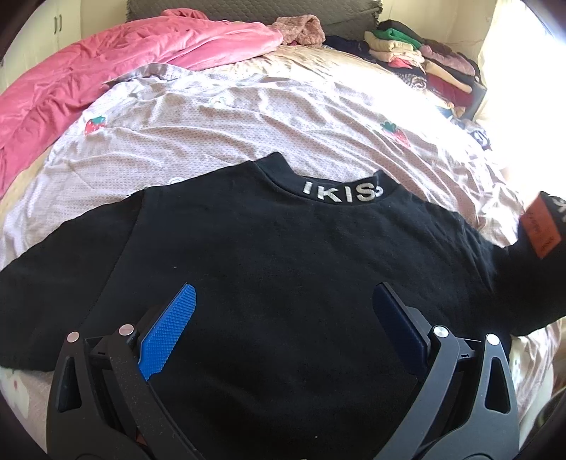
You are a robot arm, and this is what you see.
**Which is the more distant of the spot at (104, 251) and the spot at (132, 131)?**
The spot at (132, 131).

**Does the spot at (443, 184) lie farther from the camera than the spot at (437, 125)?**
No.

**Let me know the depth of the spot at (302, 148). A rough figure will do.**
About 10 in.

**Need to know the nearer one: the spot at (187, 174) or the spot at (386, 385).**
The spot at (386, 385).

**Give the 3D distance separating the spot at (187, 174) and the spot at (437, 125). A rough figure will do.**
About 26 in.

